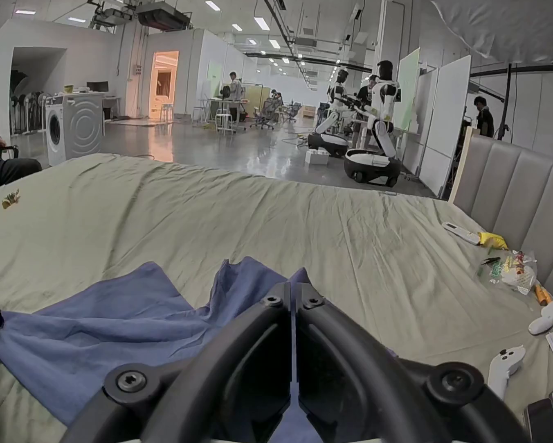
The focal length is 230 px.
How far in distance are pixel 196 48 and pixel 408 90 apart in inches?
232.70

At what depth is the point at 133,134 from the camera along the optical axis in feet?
14.38

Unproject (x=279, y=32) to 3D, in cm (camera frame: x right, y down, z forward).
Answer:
(-0.3, -596.8, 576.9)

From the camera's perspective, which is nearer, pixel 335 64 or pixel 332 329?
pixel 332 329

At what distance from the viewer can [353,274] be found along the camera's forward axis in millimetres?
470

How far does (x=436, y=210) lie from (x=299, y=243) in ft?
2.20

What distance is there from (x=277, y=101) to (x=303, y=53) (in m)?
2.05

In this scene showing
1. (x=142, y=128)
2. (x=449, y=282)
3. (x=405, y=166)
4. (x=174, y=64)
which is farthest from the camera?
(x=174, y=64)

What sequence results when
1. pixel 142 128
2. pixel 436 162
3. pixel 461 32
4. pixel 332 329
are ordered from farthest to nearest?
pixel 142 128 → pixel 436 162 → pixel 461 32 → pixel 332 329

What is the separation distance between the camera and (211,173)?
3.121ft

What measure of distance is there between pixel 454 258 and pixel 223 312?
0.59m

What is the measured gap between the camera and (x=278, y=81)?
19.771 feet

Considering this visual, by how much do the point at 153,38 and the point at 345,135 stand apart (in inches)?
264.65

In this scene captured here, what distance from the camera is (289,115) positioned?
20.418 feet

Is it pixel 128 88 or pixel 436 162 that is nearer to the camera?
pixel 436 162

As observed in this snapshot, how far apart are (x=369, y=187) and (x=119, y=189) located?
8.358 feet

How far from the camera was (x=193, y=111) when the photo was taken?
6.06 metres

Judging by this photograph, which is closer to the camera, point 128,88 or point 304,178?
point 304,178

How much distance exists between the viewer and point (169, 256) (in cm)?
45.4

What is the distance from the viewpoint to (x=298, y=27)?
5679 millimetres

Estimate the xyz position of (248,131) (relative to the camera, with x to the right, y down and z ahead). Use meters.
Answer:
(-0.719, -2.220, 5.496)

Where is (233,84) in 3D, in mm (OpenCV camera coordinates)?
(-1232, -3626, 5441)

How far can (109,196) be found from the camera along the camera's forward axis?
0.64m
